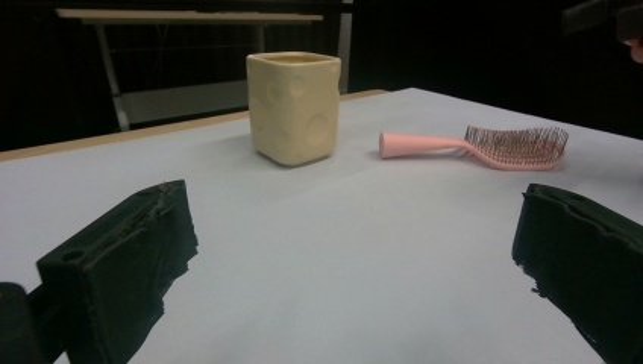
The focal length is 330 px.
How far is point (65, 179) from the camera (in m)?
0.32
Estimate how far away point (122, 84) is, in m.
1.65
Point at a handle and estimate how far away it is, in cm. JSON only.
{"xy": [398, 144], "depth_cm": 38.2}
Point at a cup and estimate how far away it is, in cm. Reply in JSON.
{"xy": [293, 78], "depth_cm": 31.3}
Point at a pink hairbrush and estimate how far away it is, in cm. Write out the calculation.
Position in the image: (528, 149)
Edge pixels: (379, 146), (563, 149)
Apparent size = √((563 - 379)² + (149 - 146)²) = 184 px
Actual size ≈ 21.9 cm
Distance from the camera = focal length · actual size / apparent size = 330 · 21.9 / 184 = 39.3 cm
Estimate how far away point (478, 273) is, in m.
0.23
